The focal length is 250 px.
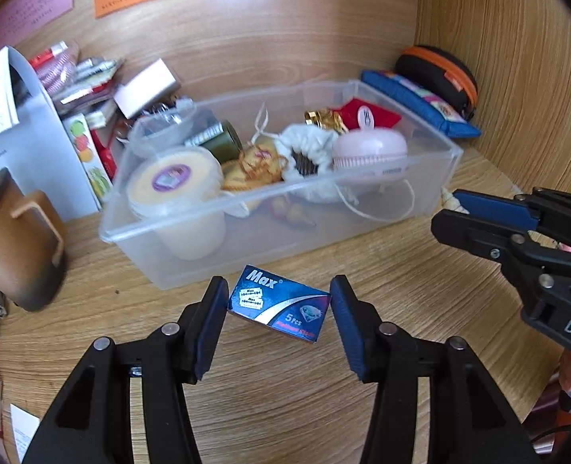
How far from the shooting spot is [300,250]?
185 millimetres

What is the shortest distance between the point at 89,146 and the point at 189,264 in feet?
0.581

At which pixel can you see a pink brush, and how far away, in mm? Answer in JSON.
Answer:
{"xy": [369, 147], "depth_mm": 155}

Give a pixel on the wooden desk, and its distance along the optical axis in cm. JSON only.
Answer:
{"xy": [419, 294], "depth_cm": 16.2}

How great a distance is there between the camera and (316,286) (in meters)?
0.171

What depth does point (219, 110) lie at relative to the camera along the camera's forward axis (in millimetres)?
222

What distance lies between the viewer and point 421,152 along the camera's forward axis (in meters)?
0.192

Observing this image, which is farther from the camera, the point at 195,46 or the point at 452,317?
the point at 195,46

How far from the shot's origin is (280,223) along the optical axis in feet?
0.486

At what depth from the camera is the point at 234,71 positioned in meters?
0.290

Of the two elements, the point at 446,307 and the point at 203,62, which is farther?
the point at 203,62

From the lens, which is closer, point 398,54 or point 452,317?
point 452,317

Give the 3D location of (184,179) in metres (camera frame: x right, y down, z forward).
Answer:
(-0.065, -0.034, 0.146)

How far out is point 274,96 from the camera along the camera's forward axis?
22.8 cm

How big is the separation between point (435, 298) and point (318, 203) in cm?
11.9

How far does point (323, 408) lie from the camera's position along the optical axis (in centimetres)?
11.7

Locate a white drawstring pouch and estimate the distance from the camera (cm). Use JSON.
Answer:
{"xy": [308, 145], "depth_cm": 19.3}

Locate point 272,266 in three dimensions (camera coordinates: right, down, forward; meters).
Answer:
(-0.010, 0.026, 0.182)

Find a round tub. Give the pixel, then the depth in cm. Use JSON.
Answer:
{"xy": [178, 185], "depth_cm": 14.3}

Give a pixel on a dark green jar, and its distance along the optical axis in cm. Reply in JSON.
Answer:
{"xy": [224, 141], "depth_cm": 20.8}

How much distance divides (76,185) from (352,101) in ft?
1.071

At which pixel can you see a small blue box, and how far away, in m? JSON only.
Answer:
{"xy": [278, 307], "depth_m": 0.115}

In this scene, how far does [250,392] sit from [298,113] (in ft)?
0.866
